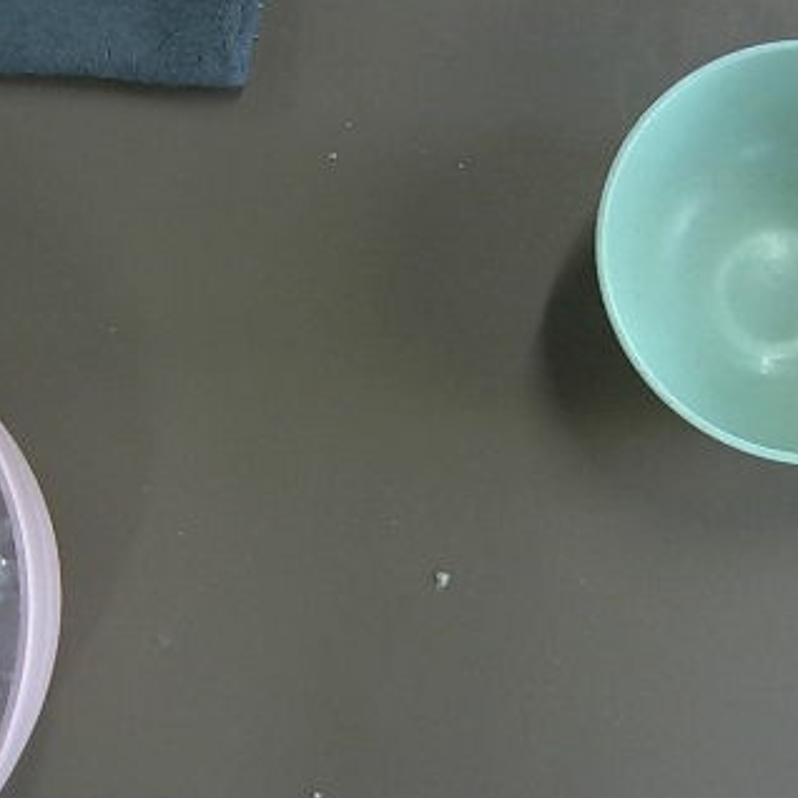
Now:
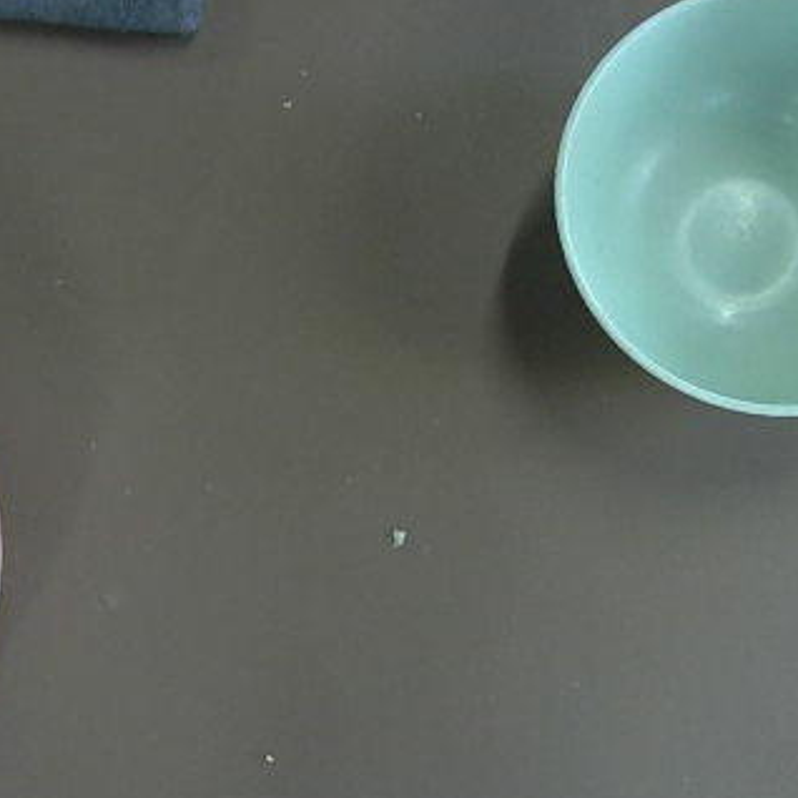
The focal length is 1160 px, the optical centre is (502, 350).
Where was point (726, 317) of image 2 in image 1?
[763, 364]
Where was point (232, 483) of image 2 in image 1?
[280, 525]
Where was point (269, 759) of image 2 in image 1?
[317, 796]
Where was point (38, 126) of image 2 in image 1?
[93, 178]
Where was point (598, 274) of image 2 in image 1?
[637, 323]
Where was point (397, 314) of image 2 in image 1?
[440, 360]
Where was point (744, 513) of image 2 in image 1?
[781, 556]
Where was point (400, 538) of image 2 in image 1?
[443, 579]
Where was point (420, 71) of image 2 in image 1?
[462, 122]
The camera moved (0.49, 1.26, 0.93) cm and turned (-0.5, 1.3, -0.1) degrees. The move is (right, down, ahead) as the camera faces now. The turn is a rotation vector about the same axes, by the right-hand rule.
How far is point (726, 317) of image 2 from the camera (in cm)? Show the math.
Match in image 1: (763, 364)
Lens distortion: small
With the camera's turn undone = (763, 364) rotated by (0.5, -1.3, 0.1) degrees = (735, 354)
Parallax in y = 354 - 317 = 37 px
Pixels from centre = 354 - 350 = 4 px
Depth = (focal length · move down - pixels from centre · move ahead) / parallax = (1160 · 1.26 - 4 · 0.93) / 37 = (1461.6 - 3.72) / 37 = 1457.88 / 37 = 39.4 cm
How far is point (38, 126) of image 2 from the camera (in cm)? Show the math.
Match in image 1: (93, 178)
Lens distortion: small
With the camera's turn undone = (93, 178) rotated by (0.5, -1.3, 0.1) degrees = (63, 165)
Parallax in y = 165 - 126 = 39 px
Pixels from centre = 165 - 350 = -185 px
Depth = (focal length · move down - pixels from centre · move ahead) / parallax = (1160 · 1.26 - (-185) · 0.93) / 39 = (1461.6 - (-172.05)) / 39 = 1633.65 / 39 = 41.9 cm
